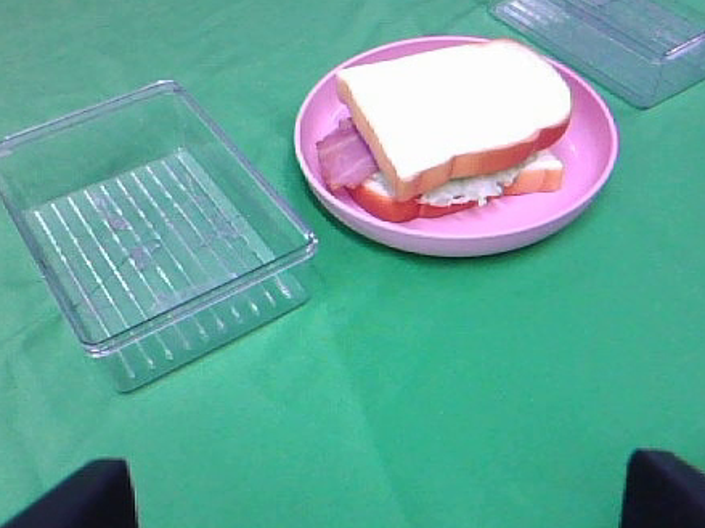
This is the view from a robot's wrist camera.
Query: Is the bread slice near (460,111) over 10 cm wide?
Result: yes
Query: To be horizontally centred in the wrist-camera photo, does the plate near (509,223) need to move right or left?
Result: left
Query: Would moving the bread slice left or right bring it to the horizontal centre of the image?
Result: left
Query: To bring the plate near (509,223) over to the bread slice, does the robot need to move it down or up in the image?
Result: up
